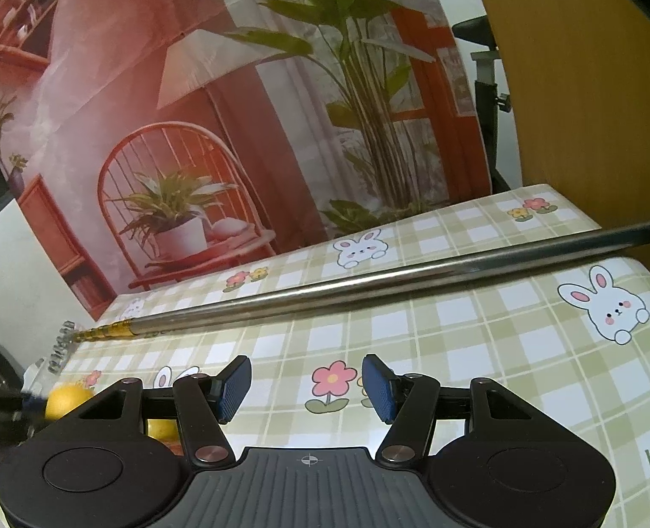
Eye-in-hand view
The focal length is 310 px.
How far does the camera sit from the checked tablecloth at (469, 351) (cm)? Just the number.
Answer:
23.2
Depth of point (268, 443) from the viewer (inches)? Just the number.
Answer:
8.8
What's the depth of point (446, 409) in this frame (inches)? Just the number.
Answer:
3.3
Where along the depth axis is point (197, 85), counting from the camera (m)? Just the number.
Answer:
0.518
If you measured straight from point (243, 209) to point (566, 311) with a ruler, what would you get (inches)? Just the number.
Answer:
24.2
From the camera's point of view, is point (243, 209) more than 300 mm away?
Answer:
Yep.
